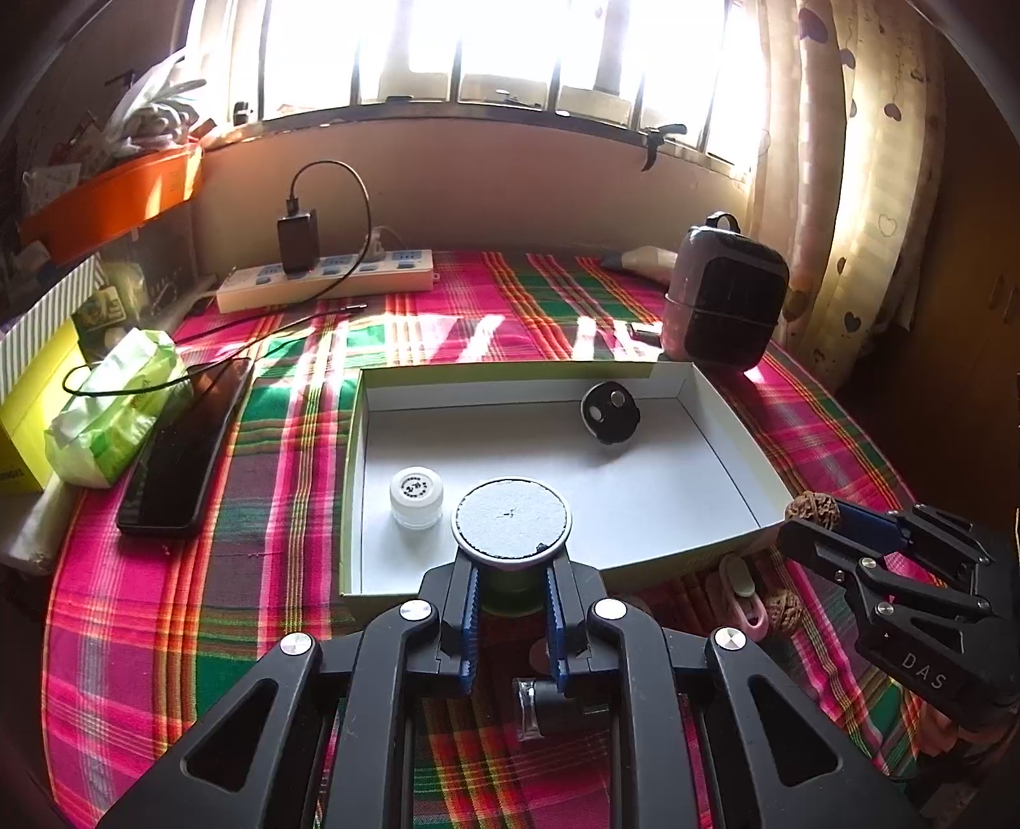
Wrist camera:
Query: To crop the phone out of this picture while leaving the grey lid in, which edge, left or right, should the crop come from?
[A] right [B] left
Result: [B] left
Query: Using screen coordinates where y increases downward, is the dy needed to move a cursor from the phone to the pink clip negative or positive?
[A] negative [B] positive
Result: [B] positive
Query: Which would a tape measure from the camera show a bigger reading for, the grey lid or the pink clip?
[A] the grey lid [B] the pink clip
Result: [B] the pink clip
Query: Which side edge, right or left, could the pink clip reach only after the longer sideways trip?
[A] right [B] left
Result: [B] left
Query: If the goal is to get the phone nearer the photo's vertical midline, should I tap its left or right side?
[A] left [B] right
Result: [A] left
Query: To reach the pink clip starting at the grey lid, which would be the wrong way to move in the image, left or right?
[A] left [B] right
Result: [A] left
